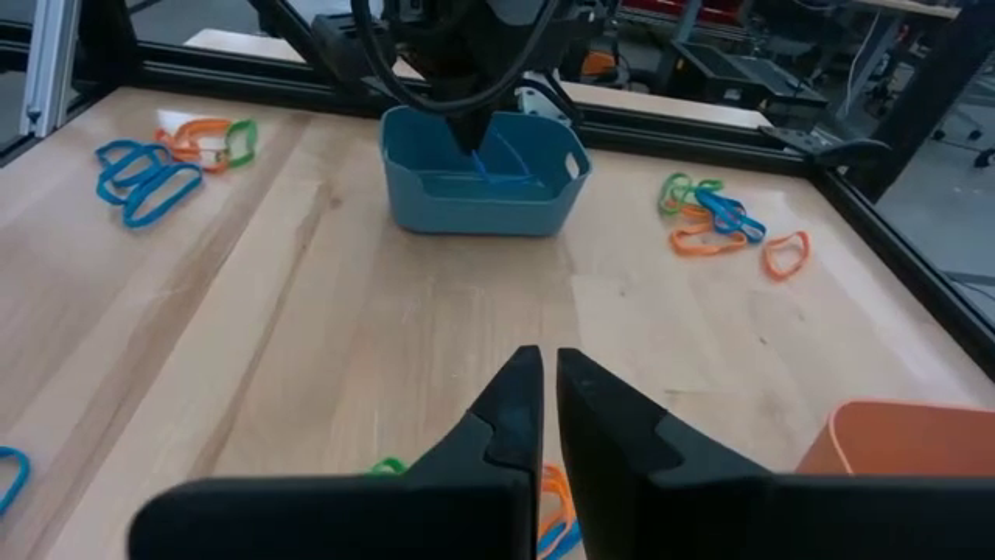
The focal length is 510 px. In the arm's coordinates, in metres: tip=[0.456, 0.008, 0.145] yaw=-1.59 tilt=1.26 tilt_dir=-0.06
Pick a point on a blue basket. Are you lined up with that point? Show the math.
Blue basket: pixel (534, 189)
Going straight down, the gripper lands: below the image
Error right in the image ≈ 0.035 m
Error up in the image ≈ 0.320 m
Image right, in the arm's axes = (cos(yaw), sin(yaw)) = (cos(-1.59), sin(-1.59)) = (-0.019, -1.000)
Image up, in the arm's axes = (-sin(yaw), cos(yaw)) = (1.000, -0.019)
Move = error right × image right + error up × image up = 0.035 × (-0.019, -1.000) + 0.320 × (1.000, -0.019) = (0.319, -0.041) m
Goal = tip + move = (0.456, 0.008) + (0.319, -0.041) = (0.775, -0.033) m
Length of the move = √(0.319² + (-0.041)²) = 0.322 m
Lined up (within 0.02 m)? 0.322 ≥ 0.02, so no
